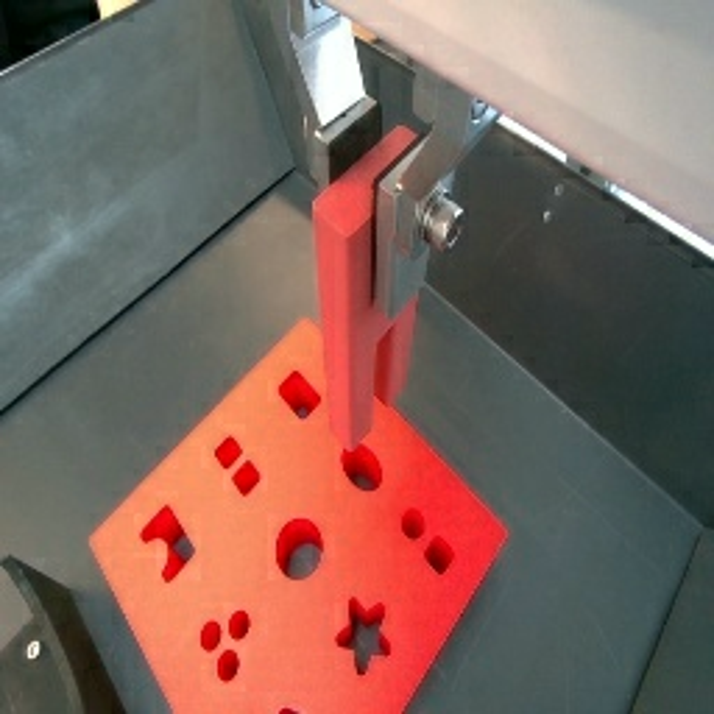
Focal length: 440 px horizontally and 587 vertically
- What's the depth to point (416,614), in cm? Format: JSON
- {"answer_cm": 30.3}
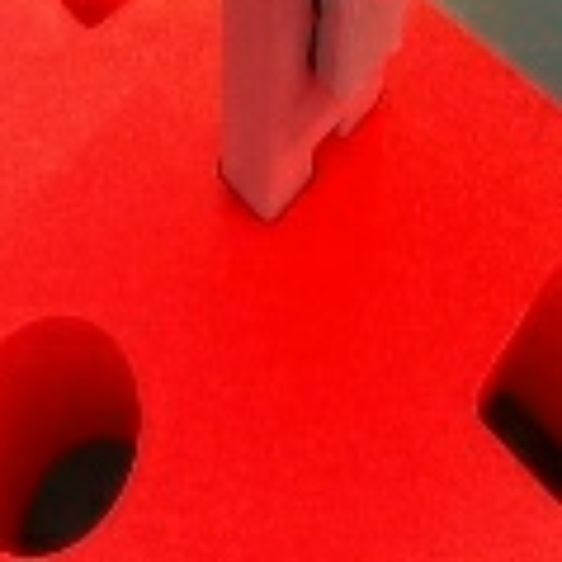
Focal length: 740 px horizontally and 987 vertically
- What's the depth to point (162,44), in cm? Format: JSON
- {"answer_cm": 18.0}
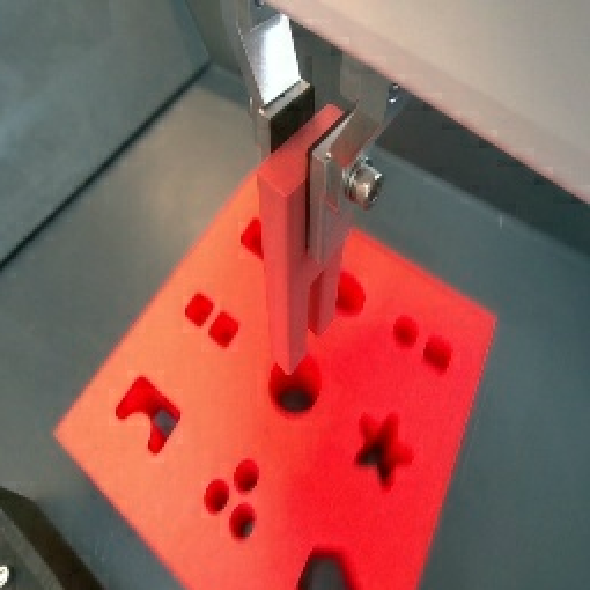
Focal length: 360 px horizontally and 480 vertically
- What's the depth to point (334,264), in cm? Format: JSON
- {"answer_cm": 17.3}
